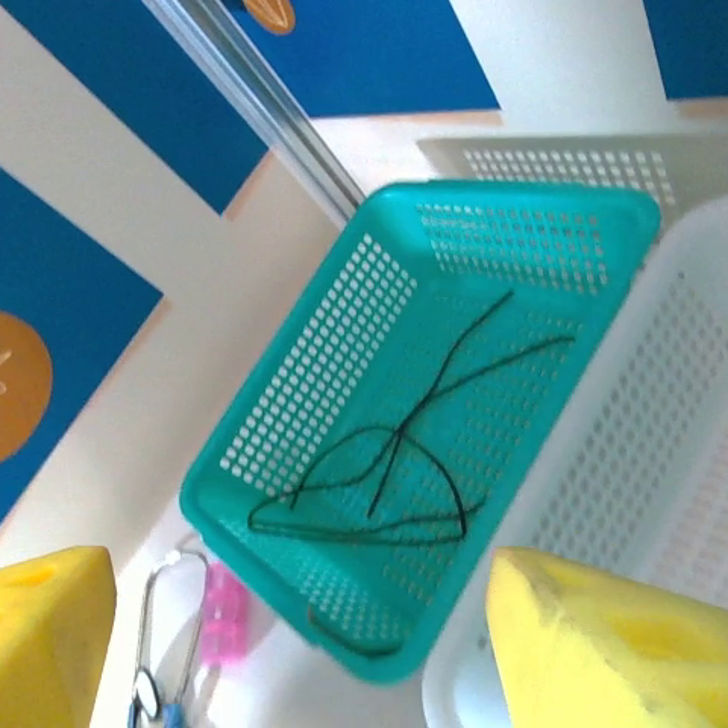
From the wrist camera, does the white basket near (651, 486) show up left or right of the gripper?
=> right
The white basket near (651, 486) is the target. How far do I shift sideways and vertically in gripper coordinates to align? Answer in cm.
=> right 21.5, then down 15.6
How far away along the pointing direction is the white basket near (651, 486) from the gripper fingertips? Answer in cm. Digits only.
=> 22.2
